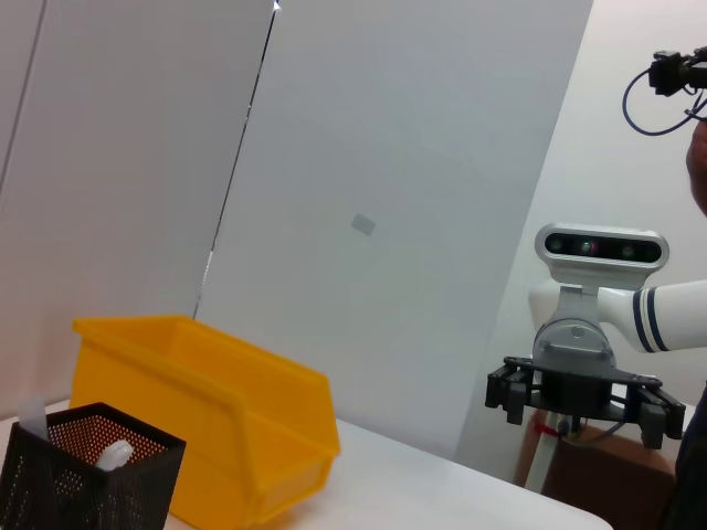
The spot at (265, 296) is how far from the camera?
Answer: Approx. 95.5 centimetres.
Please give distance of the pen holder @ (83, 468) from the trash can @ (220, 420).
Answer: Approx. 16.6 centimetres.
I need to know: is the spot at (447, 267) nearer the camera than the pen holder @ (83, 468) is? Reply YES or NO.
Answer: NO.
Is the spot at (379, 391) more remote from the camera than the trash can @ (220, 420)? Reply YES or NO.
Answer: YES.
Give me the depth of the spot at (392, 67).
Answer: Approx. 90.9 centimetres.
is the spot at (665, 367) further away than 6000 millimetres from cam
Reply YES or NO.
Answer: NO.
